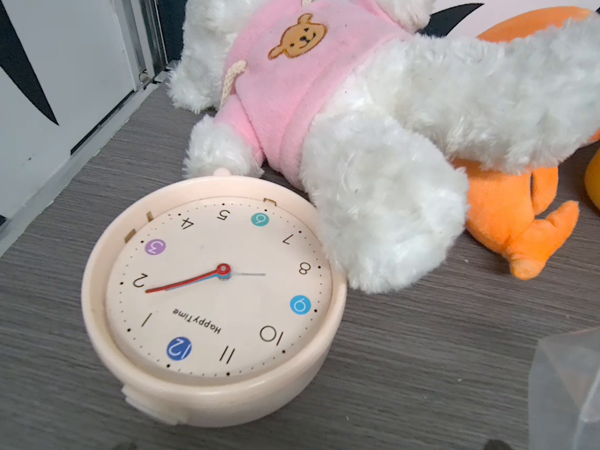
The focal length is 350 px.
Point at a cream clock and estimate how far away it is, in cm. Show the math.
Pixel: (216, 298)
Opposite edges: (164, 187), (264, 415)
Size in the image = √((264 - 164)² + (415 - 187)²) = 249 px
Physical size ≈ 12.2 cm
Depth = focal length × physical size / size in the image = 350 × 12.2 / 249 = 17.1 cm
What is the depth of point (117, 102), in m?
0.38
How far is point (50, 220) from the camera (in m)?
0.22
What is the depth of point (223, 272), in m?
0.17
